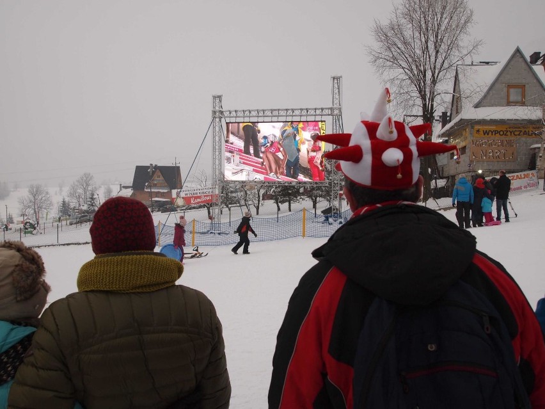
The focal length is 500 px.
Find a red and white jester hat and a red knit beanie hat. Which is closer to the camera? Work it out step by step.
Red and white jester hat: at (383, 150), depth ≈ 136.6 cm
Red knit beanie hat: at (122, 227), depth ≈ 159.4 cm
Comparison: 136.6 < 159.4
Closer to the camera: red and white jester hat
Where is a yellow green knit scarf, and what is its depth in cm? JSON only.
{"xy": [128, 272], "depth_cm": 153.2}
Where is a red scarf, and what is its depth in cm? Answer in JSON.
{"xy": [377, 206], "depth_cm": 134.9}
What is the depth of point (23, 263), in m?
1.633
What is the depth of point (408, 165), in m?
1.377
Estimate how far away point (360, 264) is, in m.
1.204
